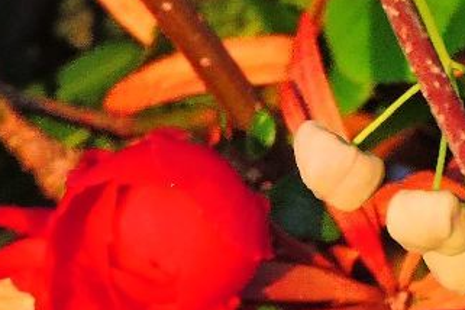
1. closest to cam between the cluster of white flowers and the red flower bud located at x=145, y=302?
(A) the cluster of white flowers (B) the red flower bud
(A)
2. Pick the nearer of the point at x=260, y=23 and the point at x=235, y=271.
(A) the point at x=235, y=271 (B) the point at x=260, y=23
(A)
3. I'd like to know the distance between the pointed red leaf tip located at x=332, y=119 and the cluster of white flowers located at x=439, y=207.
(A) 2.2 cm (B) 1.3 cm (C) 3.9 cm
(C)
